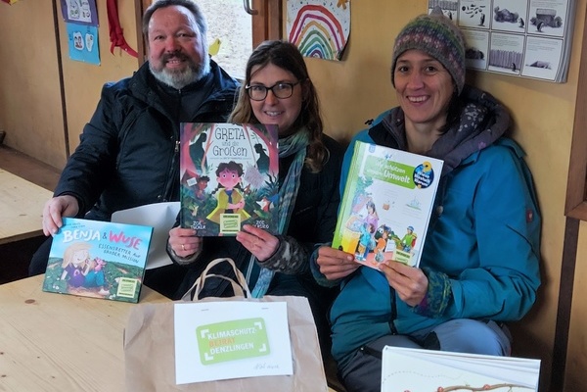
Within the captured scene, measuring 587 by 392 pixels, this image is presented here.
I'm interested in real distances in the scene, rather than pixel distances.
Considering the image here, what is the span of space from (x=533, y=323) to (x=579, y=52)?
26.8 inches

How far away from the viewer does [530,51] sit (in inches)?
59.5

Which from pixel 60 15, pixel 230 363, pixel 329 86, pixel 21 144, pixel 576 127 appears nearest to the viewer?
pixel 230 363

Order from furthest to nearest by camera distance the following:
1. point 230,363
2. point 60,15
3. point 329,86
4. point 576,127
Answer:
point 60,15
point 329,86
point 576,127
point 230,363

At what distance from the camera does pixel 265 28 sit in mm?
2268

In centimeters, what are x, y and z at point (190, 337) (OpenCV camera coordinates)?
(-18, 25, 113)

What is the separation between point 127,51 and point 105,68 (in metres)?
0.25

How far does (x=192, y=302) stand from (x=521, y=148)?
91 centimetres

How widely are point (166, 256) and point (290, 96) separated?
1.82ft

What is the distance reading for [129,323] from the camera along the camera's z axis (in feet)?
3.72

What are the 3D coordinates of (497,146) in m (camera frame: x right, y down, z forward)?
(0.48, -0.12, 1.55)

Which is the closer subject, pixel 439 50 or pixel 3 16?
pixel 439 50

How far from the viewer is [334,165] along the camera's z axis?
6.09 ft

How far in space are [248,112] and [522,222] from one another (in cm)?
79

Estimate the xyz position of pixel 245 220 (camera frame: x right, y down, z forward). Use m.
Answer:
(-0.12, 0.06, 1.57)

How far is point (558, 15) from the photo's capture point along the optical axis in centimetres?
144

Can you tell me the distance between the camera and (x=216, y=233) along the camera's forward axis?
1.58 m

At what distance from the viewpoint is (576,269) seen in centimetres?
153

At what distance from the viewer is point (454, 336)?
1.45 metres

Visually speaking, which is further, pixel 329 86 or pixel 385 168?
pixel 329 86

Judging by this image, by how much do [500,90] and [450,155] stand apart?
243 mm

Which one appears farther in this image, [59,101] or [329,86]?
[59,101]

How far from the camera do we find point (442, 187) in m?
1.57
